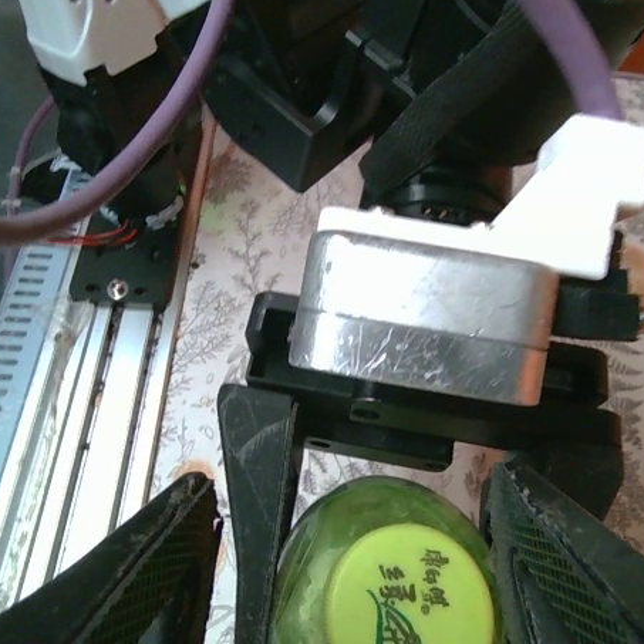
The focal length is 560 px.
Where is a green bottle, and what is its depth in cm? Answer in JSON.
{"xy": [381, 565], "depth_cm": 9.6}
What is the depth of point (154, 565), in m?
0.066
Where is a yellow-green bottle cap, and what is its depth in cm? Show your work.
Pixel: (404, 586)
Edges: (329, 583), (486, 583)
Size in pixels = 486 - 329 = 157 px
Physical size ~ 2.8 cm
Distance from the camera = focal length * physical size / size in pixels = 560 * 2.8 / 157 = 10.0 cm
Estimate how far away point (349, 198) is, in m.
0.491
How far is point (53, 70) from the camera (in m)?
0.312
